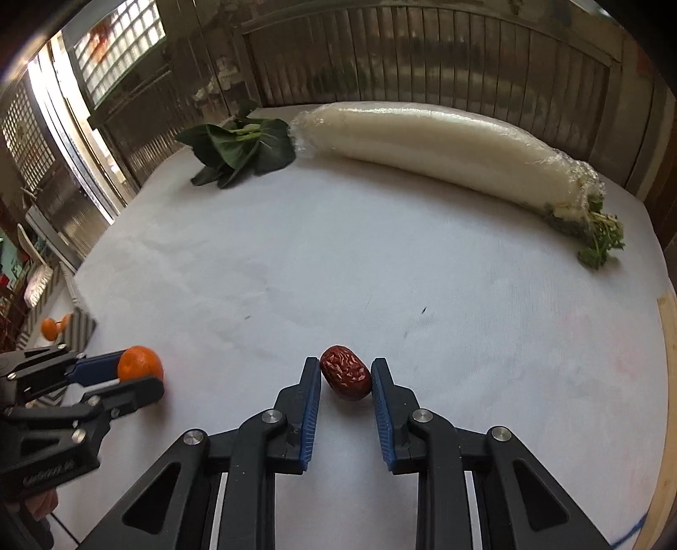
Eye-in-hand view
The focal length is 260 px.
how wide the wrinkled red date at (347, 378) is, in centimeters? About 1.8 cm
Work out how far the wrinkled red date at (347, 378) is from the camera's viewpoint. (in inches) About 4.4 in
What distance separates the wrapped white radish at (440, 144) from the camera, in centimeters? About 17.2 cm
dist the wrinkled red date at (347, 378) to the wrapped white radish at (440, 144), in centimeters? About 18.7 cm
